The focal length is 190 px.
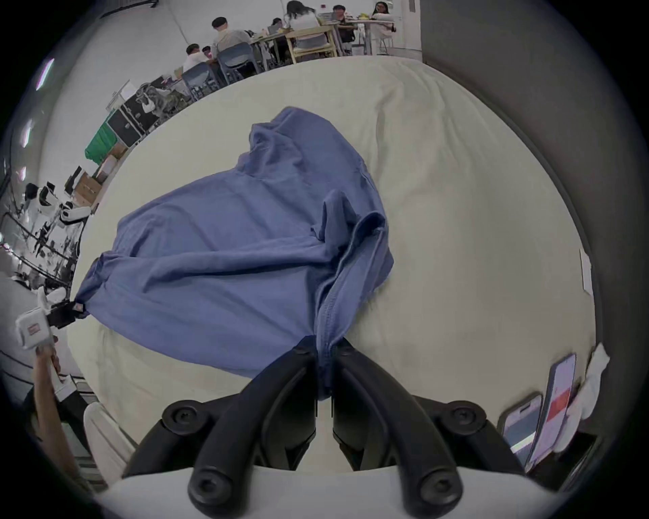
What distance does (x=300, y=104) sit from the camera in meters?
0.356

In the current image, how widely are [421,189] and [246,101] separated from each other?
0.609 metres

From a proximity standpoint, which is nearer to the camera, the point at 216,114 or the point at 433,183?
the point at 433,183

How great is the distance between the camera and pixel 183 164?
0.355 metres

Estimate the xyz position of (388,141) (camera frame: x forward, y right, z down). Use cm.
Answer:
(25.7, 10.2, -18.8)

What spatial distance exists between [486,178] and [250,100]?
66.0cm

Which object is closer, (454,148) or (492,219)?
(492,219)

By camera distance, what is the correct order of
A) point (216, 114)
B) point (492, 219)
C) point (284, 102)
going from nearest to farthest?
point (492, 219)
point (284, 102)
point (216, 114)

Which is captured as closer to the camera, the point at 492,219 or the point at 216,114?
the point at 492,219

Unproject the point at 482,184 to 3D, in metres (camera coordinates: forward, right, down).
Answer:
(0.205, 0.231, -0.111)

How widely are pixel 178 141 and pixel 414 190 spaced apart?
0.733 metres

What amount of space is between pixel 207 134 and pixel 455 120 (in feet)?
2.026

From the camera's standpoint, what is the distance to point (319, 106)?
13.27 inches

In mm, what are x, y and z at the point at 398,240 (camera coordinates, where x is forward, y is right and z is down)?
(213, 86, -23)

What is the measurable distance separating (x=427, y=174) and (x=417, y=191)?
36 millimetres

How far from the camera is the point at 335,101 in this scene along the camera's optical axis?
0.337 metres

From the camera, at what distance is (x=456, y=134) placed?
24.9 cm

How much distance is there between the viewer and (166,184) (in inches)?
13.33

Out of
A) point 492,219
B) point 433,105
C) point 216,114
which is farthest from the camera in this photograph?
point 216,114

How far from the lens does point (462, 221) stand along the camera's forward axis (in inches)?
7.99

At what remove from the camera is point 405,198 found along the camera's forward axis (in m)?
0.223

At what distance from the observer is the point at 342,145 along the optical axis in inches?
8.27

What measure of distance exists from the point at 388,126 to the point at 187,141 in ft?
1.863
